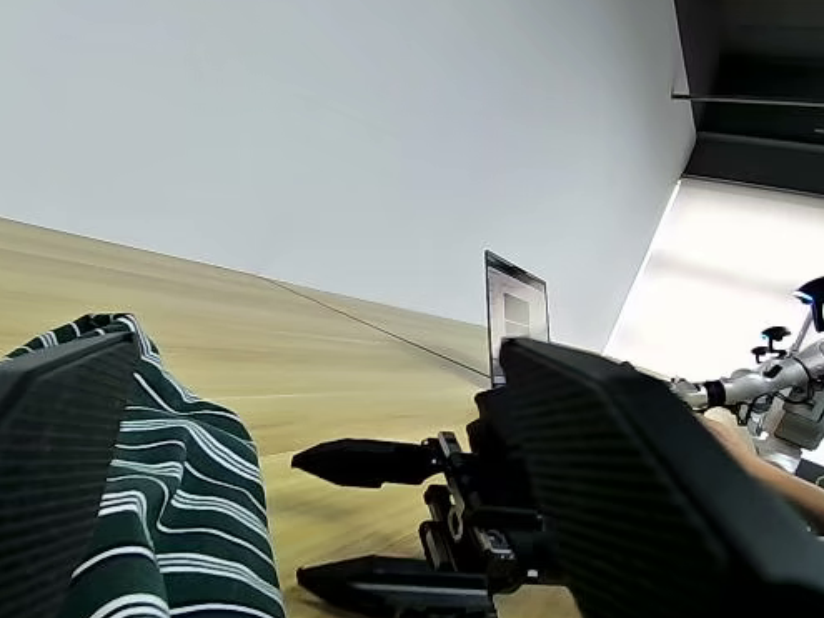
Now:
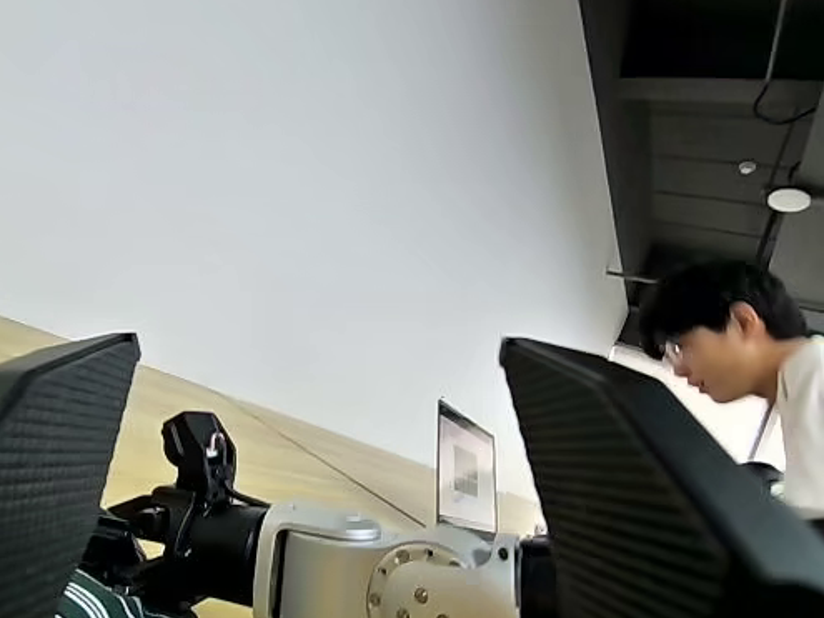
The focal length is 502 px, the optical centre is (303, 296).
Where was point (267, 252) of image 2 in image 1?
[295, 129]
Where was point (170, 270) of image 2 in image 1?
[202, 162]
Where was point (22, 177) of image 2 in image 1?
[42, 88]
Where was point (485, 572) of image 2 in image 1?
hidden
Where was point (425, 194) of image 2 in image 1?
[458, 35]
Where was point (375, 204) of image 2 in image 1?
[403, 56]
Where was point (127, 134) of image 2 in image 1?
[131, 22]
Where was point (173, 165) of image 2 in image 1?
[185, 49]
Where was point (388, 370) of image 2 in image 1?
[433, 234]
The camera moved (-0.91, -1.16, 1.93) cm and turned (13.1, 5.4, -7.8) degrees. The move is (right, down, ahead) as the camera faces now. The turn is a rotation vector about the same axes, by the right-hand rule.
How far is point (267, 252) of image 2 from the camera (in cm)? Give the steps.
Same point in image 1: (295, 129)
Lens distortion: small
Without the rotation = (295, 129) rotated by (-13.1, -5.4, 7.8) degrees = (263, 246)
Parallax in y = 246 - 252 = -6 px, too small to triangulate
Estimated depth ~ 89.8 cm
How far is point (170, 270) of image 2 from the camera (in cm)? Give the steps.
Same point in image 1: (202, 162)
Lens distortion: small
Without the rotation = (202, 162) rotated by (-13.1, -5.4, 7.8) degrees = (168, 263)
Parallax in y = 263 - 270 = -7 px, too small to triangulate
Estimated depth ~ 78.7 cm
